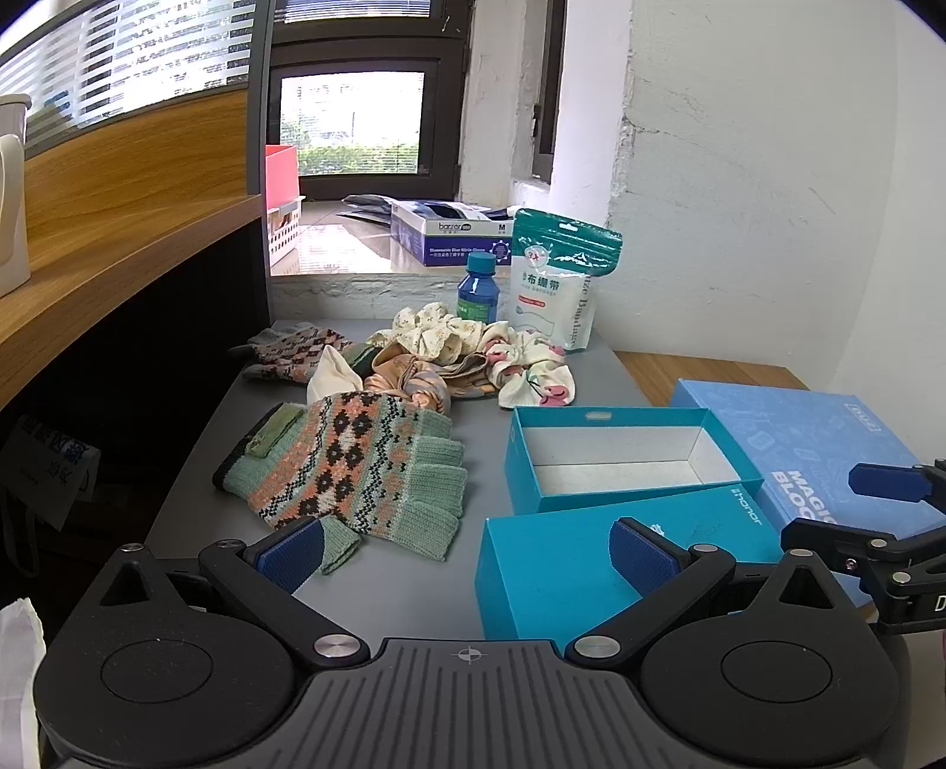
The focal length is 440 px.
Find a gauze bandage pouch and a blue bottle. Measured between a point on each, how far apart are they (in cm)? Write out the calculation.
Gauze bandage pouch: pixel (559, 277), depth ≈ 43.4 cm
Blue bottle: pixel (479, 289), depth ≈ 43.4 cm
Offset in the image plane ≈ 8.4 cm
Depth offset = 43.4 - 43.4 = 0.0 cm
Total distance = sqrt(offset in the image plane^2 + depth offset^2) = sqrt(8.4^2 + 0.0^2) = 8.4 cm
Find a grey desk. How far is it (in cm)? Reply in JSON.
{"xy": [378, 591], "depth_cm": 21.9}
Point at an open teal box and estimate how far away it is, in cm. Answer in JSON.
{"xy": [621, 461], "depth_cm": 31.7}
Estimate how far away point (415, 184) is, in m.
1.22
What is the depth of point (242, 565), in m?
0.08
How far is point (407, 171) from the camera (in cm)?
122.6
